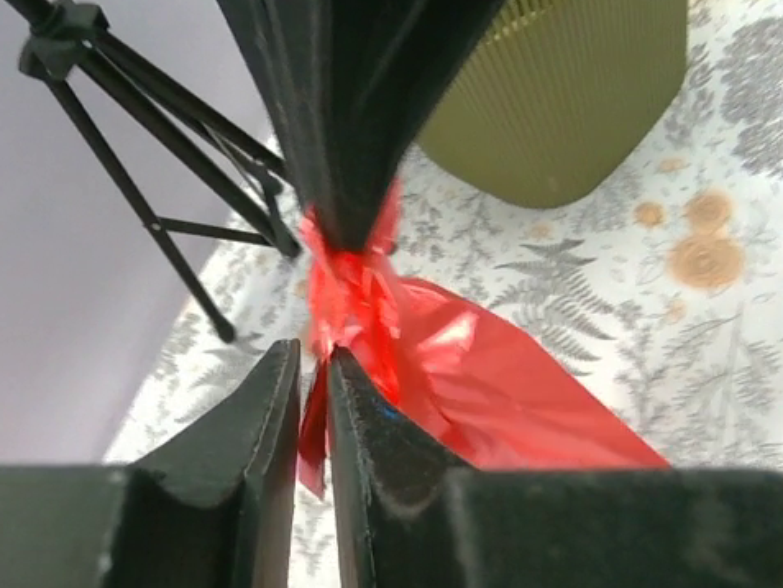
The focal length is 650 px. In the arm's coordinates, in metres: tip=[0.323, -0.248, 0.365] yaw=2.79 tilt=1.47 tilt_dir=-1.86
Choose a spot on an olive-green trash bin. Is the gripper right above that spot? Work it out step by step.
Olive-green trash bin: at (578, 68)
Where the gripper would land: (590, 571)
Error right in the picture: about 0.076 m
Error up in the picture: about 0.275 m
Picture right, in the arm's axes = (cos(yaw), sin(yaw)) = (cos(2.79), sin(2.79)) = (-0.939, 0.344)
Picture up, in the arm's axes = (-sin(yaw), cos(yaw)) = (-0.344, -0.939)
Move = error right * picture right + error up * picture up = 0.076 * (-0.939, 0.344) + 0.275 * (-0.344, -0.939) = (-0.166, -0.232) m
Target = tip + move = (0.323, -0.248) + (-0.166, -0.232) = (0.157, -0.480) m
Distance to move = sqrt((-0.166)^2 + (-0.232)^2) = 0.285 m
Lined up (within 0.02 m)? 0.285 >= 0.02, so no
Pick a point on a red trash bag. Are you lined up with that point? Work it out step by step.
Red trash bag: at (457, 368)
Where the gripper would land: (590, 571)
Error right in the picture: about 0.021 m, after correcting for the viewing angle (in raw pixels, the point is left of the landing spot)
Error up in the picture: about 0.009 m
Picture right, in the arm's axes = (cos(yaw), sin(yaw)) = (cos(2.79), sin(2.79)) = (-0.939, 0.344)
Picture up, in the arm's axes = (-sin(yaw), cos(yaw)) = (-0.344, -0.939)
Move = error right * picture right + error up * picture up = 0.021 * (-0.939, 0.344) + 0.009 * (-0.344, -0.939) = (-0.023, -0.001) m
Target = tip + move = (0.323, -0.248) + (-0.023, -0.001) = (0.300, -0.249) m
Distance to move = sqrt((-0.023)^2 + (-0.001)^2) = 0.023 m
Lined up (within 0.02 m)? 0.023 >= 0.02, so no
